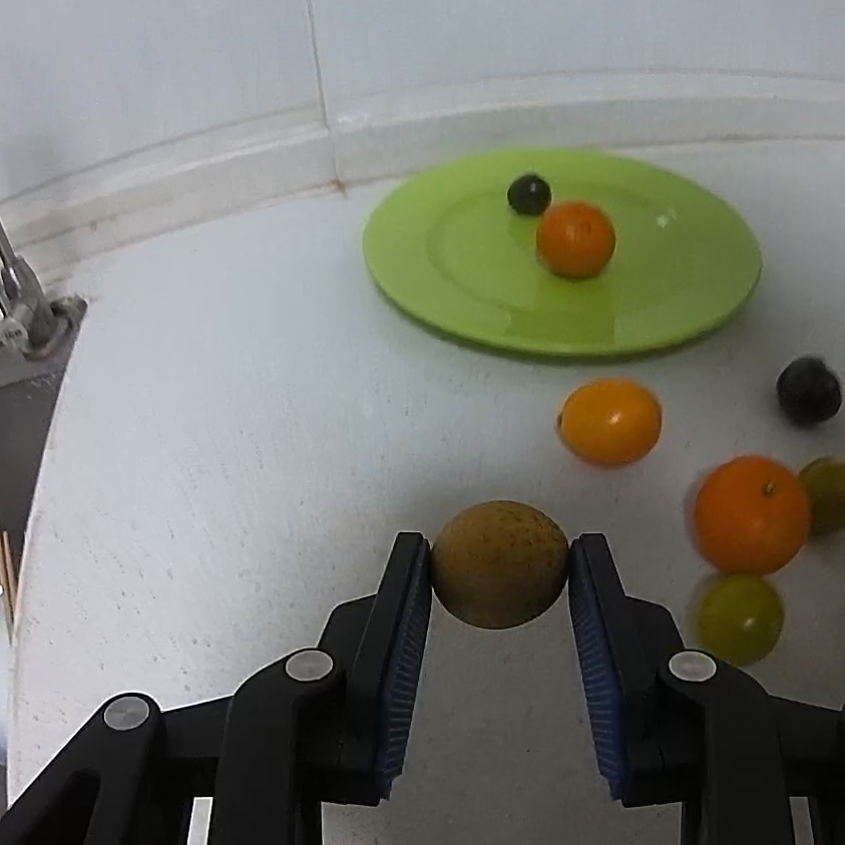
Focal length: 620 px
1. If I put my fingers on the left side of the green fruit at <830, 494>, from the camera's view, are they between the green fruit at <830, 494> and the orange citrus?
yes
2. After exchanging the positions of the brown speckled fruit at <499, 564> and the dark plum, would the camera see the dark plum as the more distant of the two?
no
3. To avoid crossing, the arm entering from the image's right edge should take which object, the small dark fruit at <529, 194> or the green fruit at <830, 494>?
the green fruit
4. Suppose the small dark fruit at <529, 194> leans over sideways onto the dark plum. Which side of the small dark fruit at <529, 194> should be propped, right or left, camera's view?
right
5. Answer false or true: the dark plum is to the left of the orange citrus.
false
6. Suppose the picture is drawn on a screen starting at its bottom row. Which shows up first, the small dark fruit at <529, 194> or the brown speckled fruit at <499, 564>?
the brown speckled fruit
